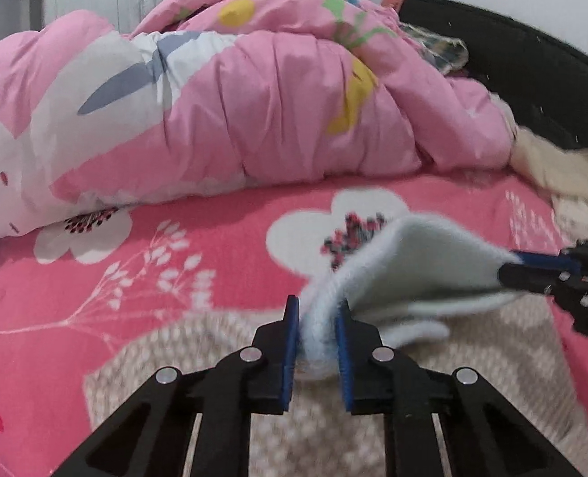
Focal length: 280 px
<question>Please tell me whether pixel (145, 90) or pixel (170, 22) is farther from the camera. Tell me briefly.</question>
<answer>Pixel (170, 22) is further.</answer>
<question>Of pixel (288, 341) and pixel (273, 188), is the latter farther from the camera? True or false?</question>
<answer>true</answer>
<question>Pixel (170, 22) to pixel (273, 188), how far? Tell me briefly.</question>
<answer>Around 37.9 centimetres.</answer>
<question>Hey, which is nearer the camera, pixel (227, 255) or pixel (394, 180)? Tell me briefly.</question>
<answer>Pixel (227, 255) is closest.</answer>
